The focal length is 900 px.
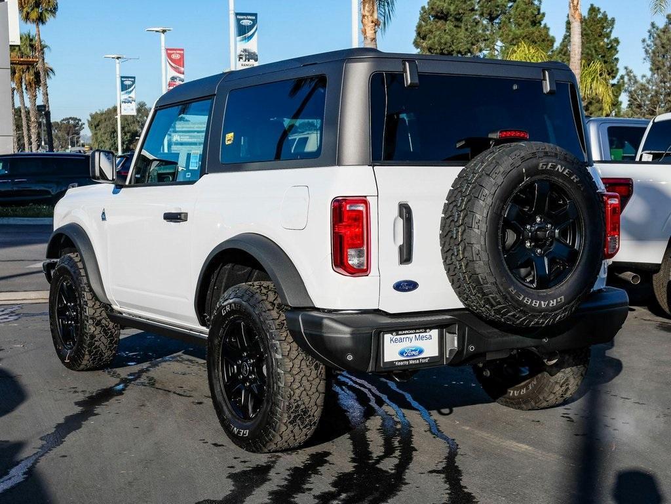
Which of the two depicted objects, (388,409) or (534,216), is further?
(388,409)

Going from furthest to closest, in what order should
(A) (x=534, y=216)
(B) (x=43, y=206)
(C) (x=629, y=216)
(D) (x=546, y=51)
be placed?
(D) (x=546, y=51) > (B) (x=43, y=206) > (C) (x=629, y=216) > (A) (x=534, y=216)

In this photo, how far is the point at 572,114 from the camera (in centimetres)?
520

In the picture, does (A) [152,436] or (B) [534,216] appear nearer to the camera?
(B) [534,216]

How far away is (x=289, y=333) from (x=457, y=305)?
0.84 m

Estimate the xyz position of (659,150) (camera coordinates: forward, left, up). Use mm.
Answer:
(8867, -3182, 994)

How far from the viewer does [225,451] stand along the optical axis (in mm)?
4855

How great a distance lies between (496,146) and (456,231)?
55cm

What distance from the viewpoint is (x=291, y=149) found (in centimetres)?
473

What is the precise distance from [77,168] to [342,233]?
2216 centimetres

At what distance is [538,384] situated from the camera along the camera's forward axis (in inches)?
218

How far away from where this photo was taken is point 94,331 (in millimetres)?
6535

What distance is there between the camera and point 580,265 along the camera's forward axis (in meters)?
4.38

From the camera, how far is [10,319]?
361 inches

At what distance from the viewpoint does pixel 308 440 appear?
5.00m

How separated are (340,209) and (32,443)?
7.40 ft

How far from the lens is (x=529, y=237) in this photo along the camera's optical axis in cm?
428

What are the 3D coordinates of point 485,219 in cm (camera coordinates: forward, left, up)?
(411, -68, 15)

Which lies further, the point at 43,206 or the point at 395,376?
the point at 43,206

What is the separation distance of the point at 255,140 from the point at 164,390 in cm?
213

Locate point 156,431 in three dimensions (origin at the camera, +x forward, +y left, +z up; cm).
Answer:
(523, 103, -104)

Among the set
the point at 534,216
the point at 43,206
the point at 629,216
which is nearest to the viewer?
the point at 534,216

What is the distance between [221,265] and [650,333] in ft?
15.8
